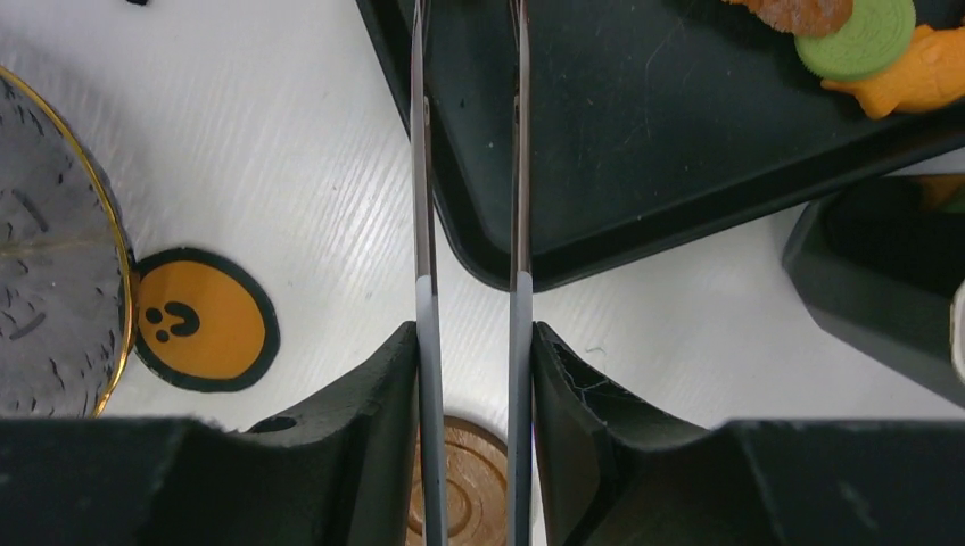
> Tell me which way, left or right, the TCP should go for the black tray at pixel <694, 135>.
right
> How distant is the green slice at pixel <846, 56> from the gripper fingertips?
~20.8 cm
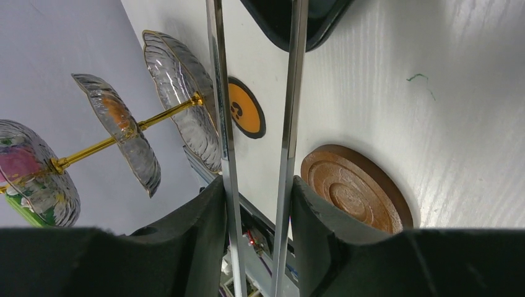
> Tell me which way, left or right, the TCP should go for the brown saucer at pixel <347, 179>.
right
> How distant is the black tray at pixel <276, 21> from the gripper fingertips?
~10.8 cm
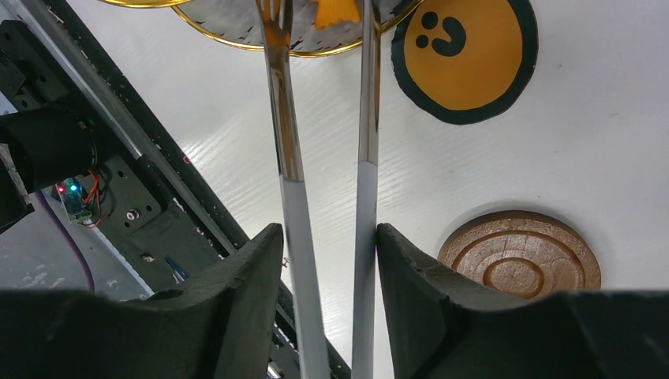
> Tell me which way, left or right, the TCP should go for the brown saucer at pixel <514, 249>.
right
